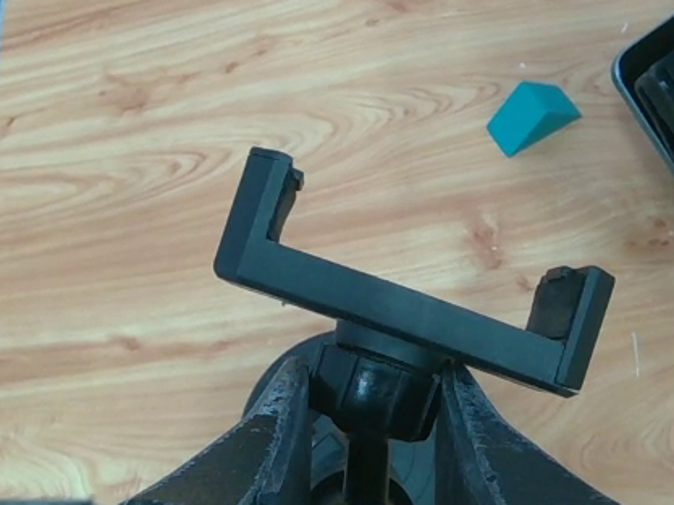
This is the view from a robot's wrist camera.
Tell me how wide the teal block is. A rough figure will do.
Around 3 cm
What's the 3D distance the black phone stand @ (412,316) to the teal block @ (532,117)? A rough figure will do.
Around 29 cm
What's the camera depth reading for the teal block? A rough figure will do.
Around 38 cm
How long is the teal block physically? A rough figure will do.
Around 5 cm
